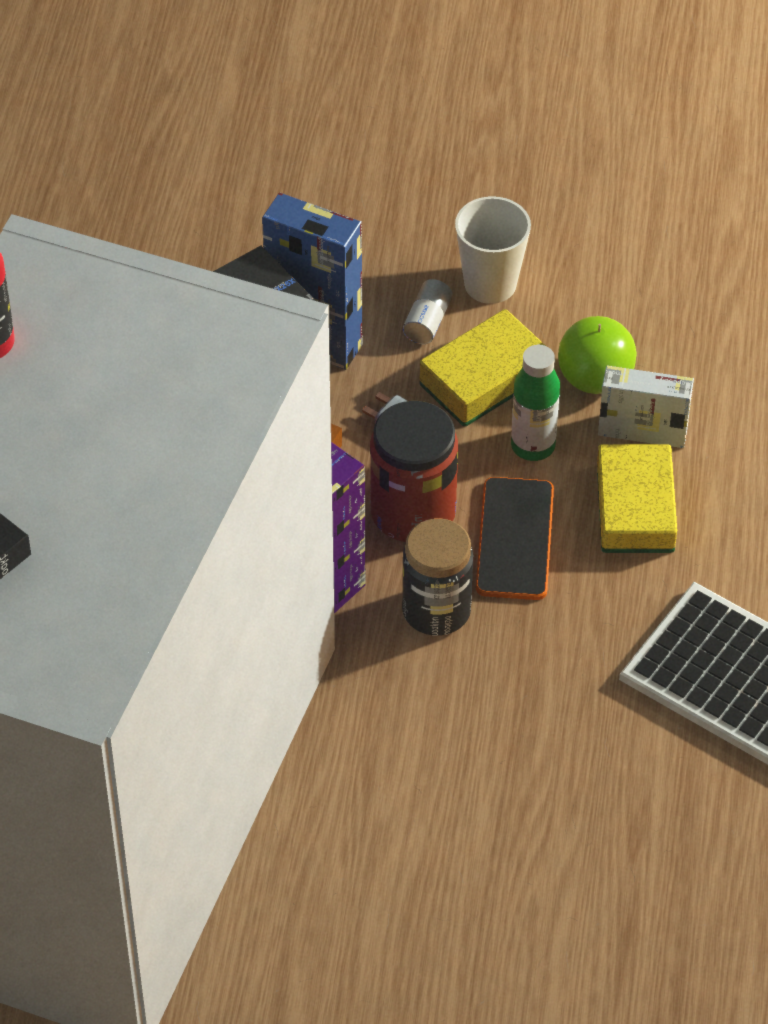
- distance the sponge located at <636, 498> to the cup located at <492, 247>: 0.36m
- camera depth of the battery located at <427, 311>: 3.09m
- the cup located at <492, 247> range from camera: 3.15m
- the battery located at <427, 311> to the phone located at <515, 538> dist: 0.28m
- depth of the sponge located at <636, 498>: 2.94m
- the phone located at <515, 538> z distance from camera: 2.95m
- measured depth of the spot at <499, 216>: 3.12m
